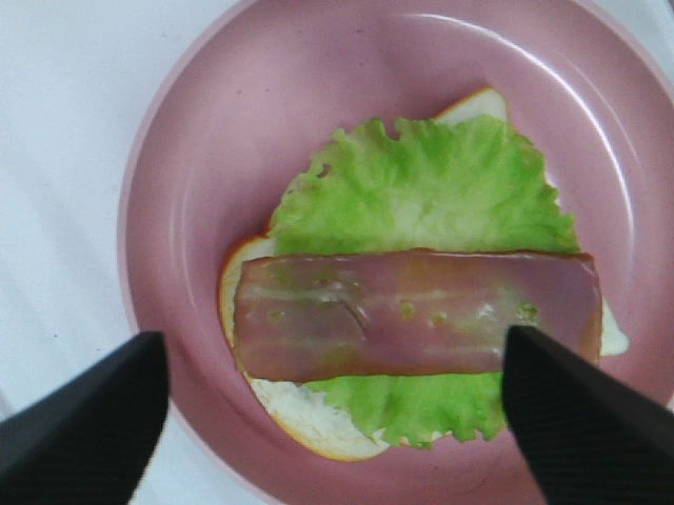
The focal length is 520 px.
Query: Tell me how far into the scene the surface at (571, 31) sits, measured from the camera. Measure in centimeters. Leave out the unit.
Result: 18.3
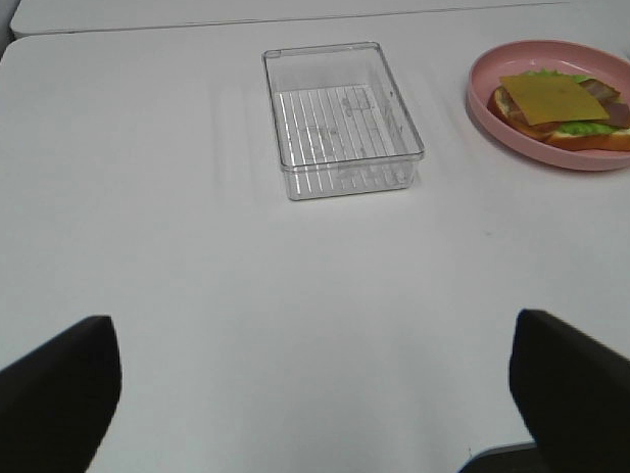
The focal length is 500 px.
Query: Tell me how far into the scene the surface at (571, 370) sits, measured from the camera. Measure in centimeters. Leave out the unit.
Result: 9.8
